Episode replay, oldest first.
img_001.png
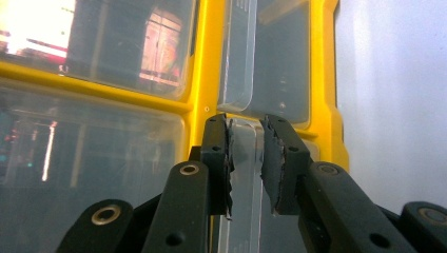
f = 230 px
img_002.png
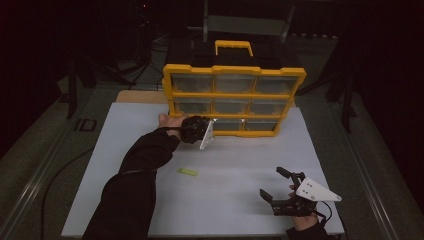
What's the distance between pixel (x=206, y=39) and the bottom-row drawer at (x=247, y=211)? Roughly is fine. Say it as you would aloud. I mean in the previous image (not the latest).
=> Eight centimetres.
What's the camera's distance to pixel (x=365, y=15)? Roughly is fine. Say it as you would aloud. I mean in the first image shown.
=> Seventeen centimetres.
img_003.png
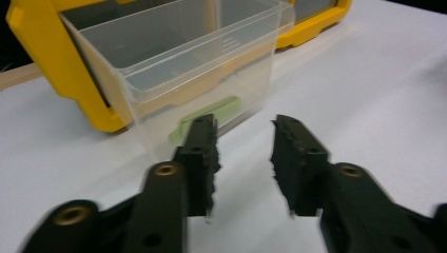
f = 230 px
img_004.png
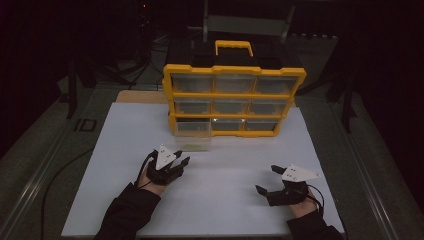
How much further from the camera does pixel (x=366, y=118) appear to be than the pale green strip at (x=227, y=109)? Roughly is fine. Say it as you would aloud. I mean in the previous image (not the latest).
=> Four centimetres.
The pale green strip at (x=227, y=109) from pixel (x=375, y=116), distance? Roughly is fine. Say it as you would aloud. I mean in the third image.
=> Fifteen centimetres.
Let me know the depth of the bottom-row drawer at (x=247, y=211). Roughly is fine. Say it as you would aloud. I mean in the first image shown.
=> Nine centimetres.
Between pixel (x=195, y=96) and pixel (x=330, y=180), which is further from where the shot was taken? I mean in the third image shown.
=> Pixel (x=195, y=96).
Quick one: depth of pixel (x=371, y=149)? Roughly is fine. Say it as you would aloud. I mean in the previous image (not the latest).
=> Nineteen centimetres.
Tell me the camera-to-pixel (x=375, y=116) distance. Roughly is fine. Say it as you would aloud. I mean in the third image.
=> Twenty-two centimetres.
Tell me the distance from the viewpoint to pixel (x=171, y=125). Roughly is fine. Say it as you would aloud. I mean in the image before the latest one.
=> Fifteen centimetres.
